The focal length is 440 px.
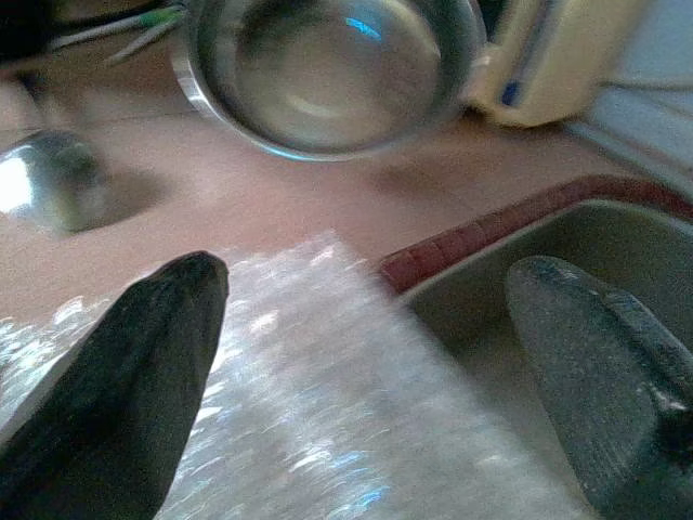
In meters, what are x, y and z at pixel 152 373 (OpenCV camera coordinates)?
(-0.027, 0.017, 0.061)

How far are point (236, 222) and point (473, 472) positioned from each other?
164 mm

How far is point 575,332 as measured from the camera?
73 mm

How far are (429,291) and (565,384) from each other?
163mm

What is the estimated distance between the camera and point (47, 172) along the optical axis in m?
0.212

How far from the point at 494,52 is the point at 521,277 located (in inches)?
11.66

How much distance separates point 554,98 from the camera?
1.101 feet

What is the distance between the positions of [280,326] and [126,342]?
8.0cm

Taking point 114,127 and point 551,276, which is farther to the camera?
point 114,127

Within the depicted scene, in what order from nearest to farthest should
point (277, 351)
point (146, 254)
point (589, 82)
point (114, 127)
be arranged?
point (277, 351)
point (146, 254)
point (114, 127)
point (589, 82)

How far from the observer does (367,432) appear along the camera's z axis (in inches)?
4.61

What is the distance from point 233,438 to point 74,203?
0.155m

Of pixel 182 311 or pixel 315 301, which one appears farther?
pixel 315 301

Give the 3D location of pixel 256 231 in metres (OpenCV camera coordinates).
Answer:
(-0.045, -0.011, 0.224)

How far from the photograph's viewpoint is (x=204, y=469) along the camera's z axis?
0.361 feet

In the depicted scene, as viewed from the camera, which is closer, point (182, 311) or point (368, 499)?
point (182, 311)

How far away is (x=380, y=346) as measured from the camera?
0.448 ft

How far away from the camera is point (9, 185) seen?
209mm

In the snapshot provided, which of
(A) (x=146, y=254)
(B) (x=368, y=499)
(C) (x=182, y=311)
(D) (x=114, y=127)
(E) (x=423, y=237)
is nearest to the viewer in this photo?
(C) (x=182, y=311)

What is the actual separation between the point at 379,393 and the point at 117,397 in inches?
3.27

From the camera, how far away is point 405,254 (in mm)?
232

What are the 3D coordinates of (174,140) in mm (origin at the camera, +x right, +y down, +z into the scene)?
(-109, -73, 278)

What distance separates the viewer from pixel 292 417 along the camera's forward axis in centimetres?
12.0
